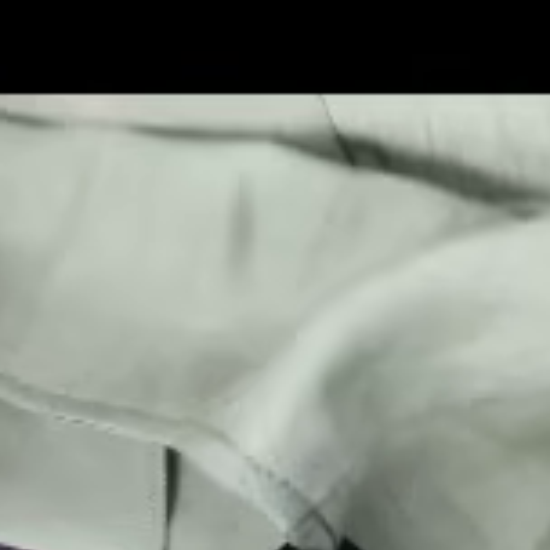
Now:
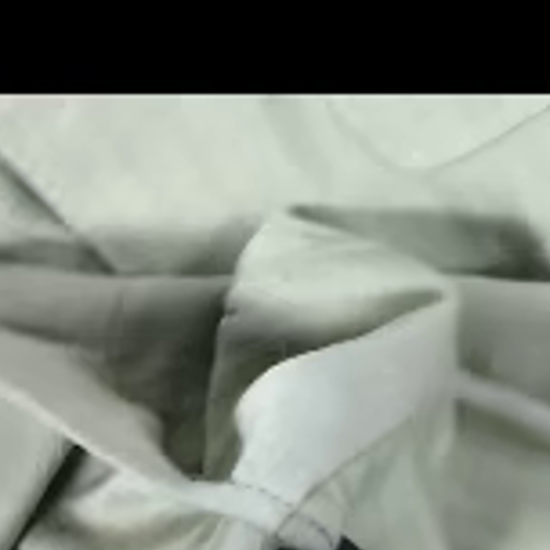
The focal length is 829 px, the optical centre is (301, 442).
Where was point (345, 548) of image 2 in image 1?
on the gripper
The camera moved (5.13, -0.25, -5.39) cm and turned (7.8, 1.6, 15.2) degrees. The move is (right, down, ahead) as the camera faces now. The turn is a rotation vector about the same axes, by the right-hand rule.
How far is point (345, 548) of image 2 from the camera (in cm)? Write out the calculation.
Same point in image 1: it moves with the camera, so can't triangulate
Depth ~ 15.3 cm
